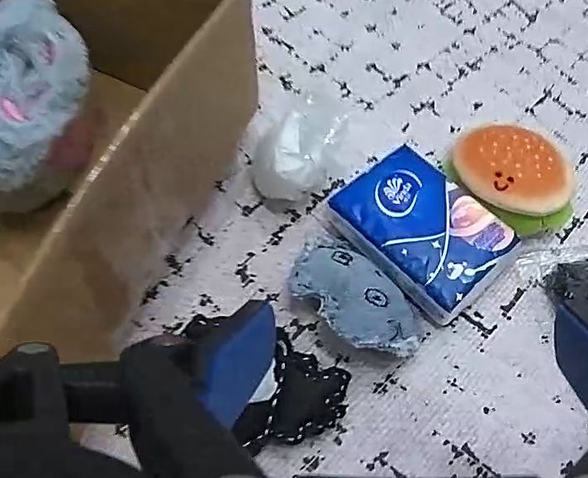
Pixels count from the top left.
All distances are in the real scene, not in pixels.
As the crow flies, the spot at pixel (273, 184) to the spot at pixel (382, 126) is 7.3cm.
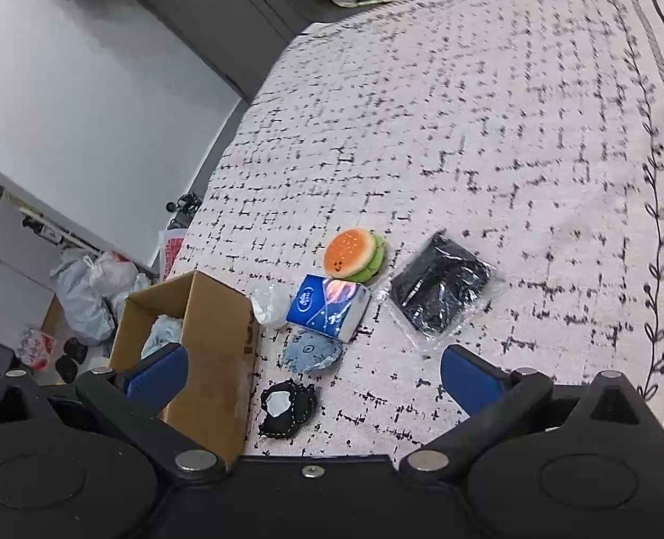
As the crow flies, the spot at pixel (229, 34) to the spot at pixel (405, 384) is 156.8cm.
